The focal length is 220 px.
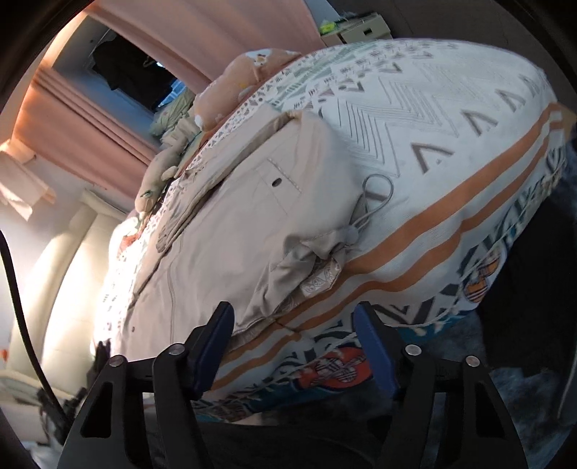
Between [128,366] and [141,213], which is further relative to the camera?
[141,213]

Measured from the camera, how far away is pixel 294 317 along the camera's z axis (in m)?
0.205

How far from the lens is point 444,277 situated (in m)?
0.173

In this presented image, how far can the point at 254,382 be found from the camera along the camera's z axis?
268 mm

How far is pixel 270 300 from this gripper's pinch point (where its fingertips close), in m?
0.045

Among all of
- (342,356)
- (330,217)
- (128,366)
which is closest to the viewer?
(128,366)

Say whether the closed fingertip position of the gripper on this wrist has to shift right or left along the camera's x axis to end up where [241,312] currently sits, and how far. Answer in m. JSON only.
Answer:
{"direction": "left", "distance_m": 0.050}

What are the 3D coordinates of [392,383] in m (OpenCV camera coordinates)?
(0.034, 0.045, 0.059)

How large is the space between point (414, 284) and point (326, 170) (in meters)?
0.121

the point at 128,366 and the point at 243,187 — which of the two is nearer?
the point at 128,366

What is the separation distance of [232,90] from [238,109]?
276 millimetres

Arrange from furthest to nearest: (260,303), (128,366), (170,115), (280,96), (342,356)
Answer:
(170,115)
(280,96)
(342,356)
(260,303)
(128,366)

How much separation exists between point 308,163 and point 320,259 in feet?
0.421

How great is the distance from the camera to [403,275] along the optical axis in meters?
0.167

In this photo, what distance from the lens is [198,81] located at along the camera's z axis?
47.26 inches

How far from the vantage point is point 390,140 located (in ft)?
0.637

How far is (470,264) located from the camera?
0.196 m

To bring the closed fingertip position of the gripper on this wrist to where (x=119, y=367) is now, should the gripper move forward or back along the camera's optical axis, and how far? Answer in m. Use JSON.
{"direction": "back", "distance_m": 0.074}

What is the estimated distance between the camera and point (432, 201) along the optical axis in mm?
150

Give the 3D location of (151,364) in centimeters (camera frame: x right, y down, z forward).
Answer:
(-5.4, 4.5, 6.5)

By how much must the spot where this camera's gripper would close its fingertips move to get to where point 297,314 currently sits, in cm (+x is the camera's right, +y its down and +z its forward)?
(0.4, 2.4, 7.3)

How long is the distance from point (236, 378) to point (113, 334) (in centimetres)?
86.3

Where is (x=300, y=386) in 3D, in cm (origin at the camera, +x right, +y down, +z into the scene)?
(1.7, 25.2, 35.2)

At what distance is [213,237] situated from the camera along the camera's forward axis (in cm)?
32.4

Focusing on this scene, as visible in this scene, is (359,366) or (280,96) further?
(280,96)

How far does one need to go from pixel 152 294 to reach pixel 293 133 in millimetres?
406

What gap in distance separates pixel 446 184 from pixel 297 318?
0.182 meters
